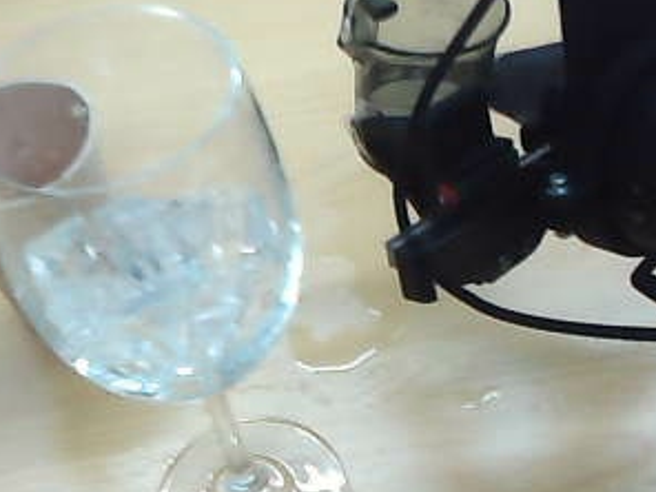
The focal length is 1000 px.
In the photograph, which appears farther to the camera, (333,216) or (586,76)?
(333,216)

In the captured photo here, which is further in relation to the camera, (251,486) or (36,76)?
(251,486)

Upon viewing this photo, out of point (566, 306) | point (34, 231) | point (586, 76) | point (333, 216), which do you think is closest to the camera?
point (34, 231)

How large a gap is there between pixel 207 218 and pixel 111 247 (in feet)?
0.08

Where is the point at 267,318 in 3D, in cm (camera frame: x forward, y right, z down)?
(26.0, -1.6, 1.9)

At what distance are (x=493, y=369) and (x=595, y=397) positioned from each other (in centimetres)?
4.1

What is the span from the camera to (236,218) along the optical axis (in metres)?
0.25

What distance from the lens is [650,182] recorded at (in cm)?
28.4

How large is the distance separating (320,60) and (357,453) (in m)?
0.24

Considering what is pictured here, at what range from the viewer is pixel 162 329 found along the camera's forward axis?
0.25 m

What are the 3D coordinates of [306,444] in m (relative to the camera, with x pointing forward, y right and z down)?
(0.392, -0.008, 0.078)

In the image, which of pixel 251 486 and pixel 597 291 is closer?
pixel 251 486

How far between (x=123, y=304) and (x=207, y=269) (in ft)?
0.07

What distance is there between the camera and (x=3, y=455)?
0.41m

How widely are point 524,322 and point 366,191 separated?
0.11m

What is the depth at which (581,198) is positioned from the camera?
300mm

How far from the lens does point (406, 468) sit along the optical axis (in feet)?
1.25

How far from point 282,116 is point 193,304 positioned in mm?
287

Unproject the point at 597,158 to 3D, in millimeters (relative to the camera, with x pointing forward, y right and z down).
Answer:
(296, 78, -25)

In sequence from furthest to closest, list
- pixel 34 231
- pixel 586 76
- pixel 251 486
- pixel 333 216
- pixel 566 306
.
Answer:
1. pixel 333 216
2. pixel 566 306
3. pixel 251 486
4. pixel 586 76
5. pixel 34 231

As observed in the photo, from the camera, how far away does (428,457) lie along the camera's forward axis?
1.258 ft

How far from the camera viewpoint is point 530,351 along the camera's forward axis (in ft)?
1.35

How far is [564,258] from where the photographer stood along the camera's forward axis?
44.2cm
